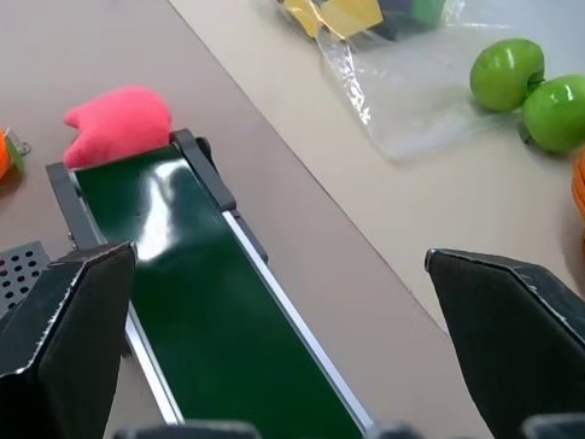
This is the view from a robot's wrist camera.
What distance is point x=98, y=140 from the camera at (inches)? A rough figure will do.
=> 15 inches, roughly.
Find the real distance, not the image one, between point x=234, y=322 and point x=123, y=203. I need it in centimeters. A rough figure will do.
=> My estimate is 12 centimeters.
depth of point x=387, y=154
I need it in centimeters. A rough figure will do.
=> 50 centimeters or so.
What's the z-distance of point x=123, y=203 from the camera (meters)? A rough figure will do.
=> The camera is 0.32 meters from point x=123, y=203.
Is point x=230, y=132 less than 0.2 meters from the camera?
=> No.
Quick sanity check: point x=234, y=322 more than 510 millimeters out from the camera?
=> No.
